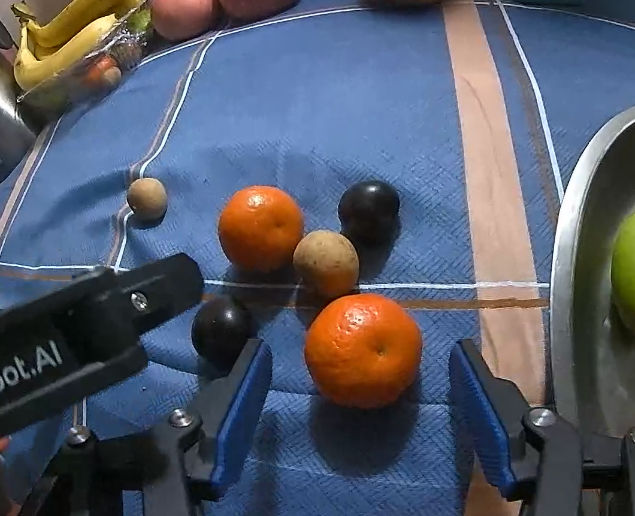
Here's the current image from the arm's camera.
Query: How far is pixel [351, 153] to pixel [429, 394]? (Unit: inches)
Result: The distance from pixel [351, 153] to pixel [429, 394] is 4.6 inches.
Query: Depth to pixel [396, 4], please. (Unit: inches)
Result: The camera is separated from pixel [396, 4] by 8.7 inches.
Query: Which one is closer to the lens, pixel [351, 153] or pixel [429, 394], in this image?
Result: Pixel [351, 153] and pixel [429, 394] differ in depth, and the closer of them is pixel [429, 394].
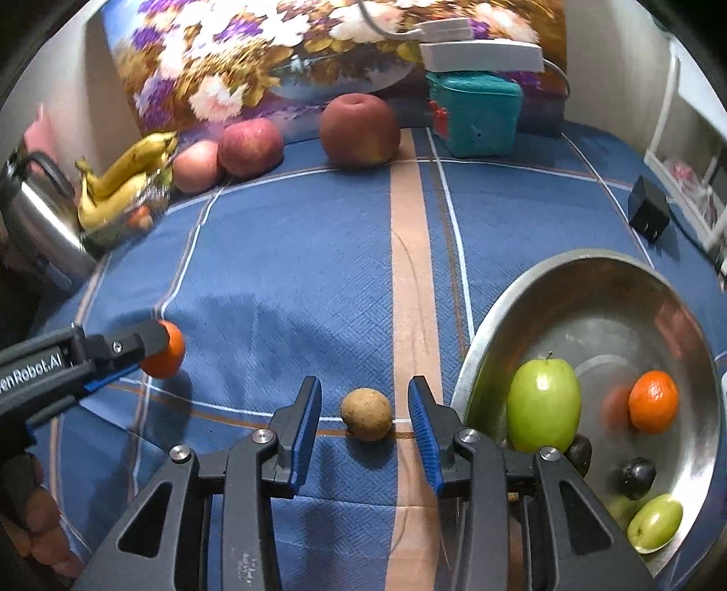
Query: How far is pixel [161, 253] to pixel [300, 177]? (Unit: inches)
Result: The distance from pixel [161, 253] to pixel [300, 177] is 6.9 inches.
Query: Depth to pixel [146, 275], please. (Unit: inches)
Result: The camera is separated from pixel [146, 275] by 9.3 inches.
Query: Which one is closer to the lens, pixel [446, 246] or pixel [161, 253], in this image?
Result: Pixel [446, 246] and pixel [161, 253] differ in depth, and the closer of them is pixel [446, 246].
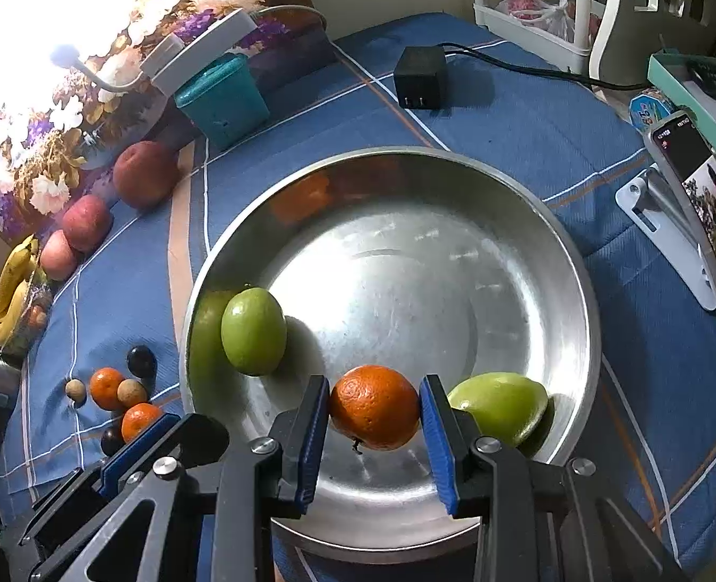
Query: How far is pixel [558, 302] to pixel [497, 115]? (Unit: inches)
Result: The distance from pixel [558, 302] to pixel [497, 115] is 7.1 inches.
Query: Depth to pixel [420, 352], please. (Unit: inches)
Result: The camera is separated from pixel [420, 352] by 6.9 inches.
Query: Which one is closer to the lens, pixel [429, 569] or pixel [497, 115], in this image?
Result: Pixel [429, 569] and pixel [497, 115] differ in depth, and the closer of them is pixel [429, 569].
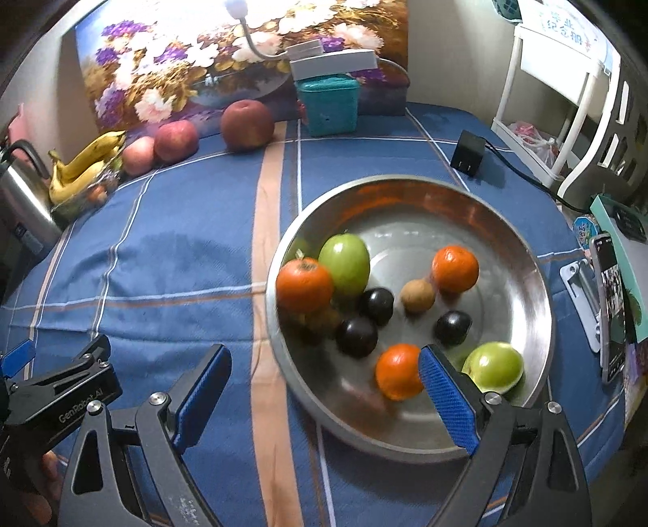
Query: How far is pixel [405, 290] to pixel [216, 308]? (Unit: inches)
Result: The distance from pixel [405, 290] to pixel [216, 308] is 6.0 inches.
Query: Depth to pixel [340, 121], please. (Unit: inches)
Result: The camera is separated from pixel [340, 121] by 11.9 inches.
